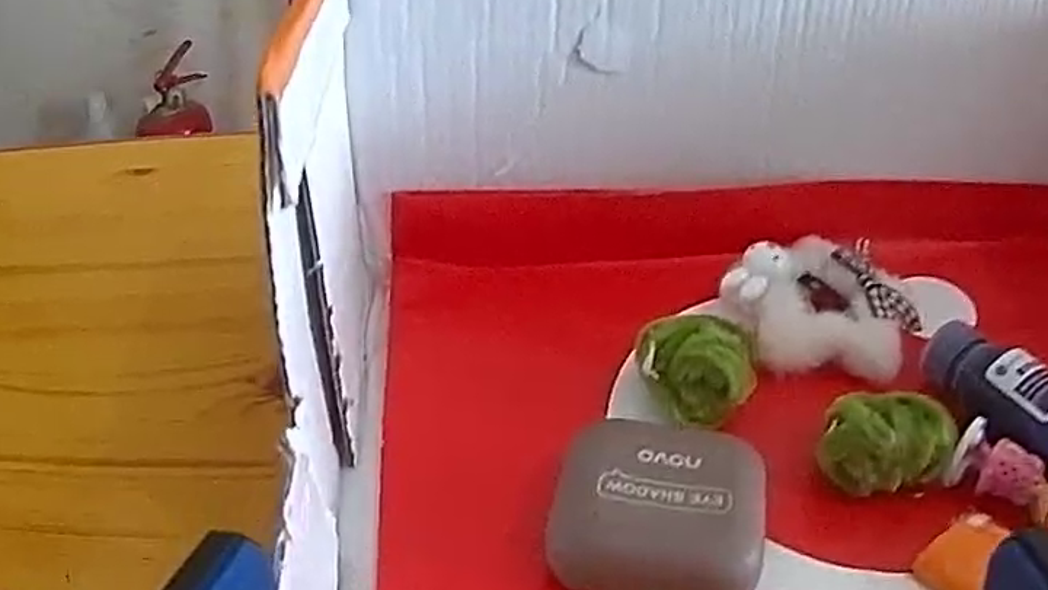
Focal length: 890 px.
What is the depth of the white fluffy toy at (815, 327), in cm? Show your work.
True span ≈ 5.1 cm
Opposite edges: (750, 247), (854, 375)
Span in pixels = √((854 - 750)² + (375 - 247)²) = 165 px
Depth = focal length · true span / span in pixels = 890 · 5.1 / 165 = 27.5 cm
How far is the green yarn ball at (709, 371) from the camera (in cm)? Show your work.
True span ≈ 3.1 cm
Opposite edges: (641, 371), (756, 371)
Span in pixels = 756 - 641 = 115 px
Depth = focal length · true span / span in pixels = 890 · 3.1 / 115 = 24.0 cm
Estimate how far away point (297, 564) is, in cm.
15.1
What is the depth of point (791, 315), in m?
0.268
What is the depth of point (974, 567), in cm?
19.9
